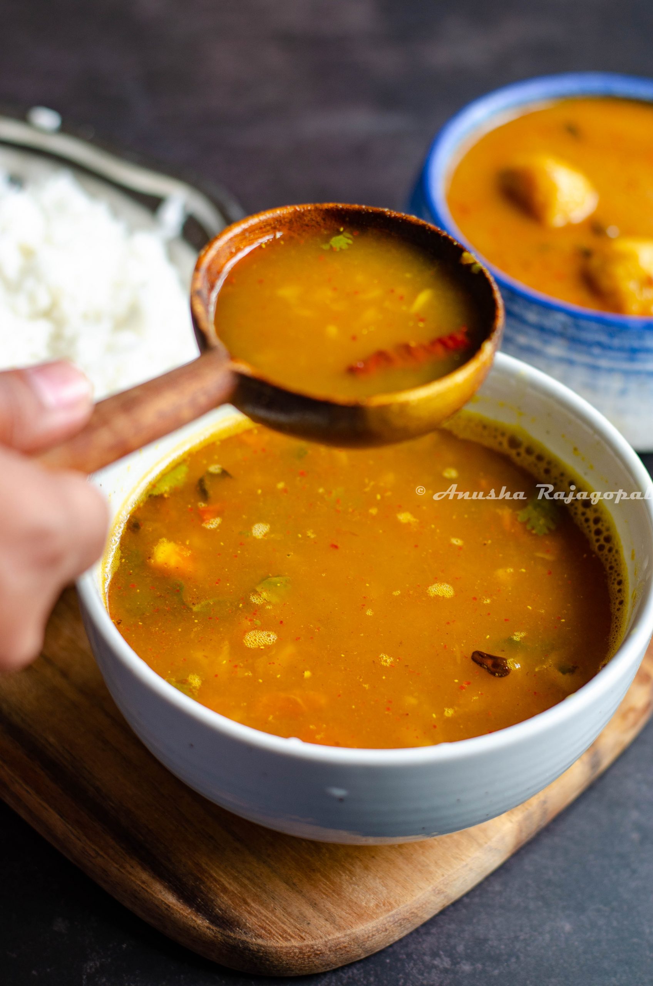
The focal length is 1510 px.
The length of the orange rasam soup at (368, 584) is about 13.8 cm.
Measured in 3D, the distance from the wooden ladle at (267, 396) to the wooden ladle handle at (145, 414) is 3.2 cm.
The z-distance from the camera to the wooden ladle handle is 32.7 cm.
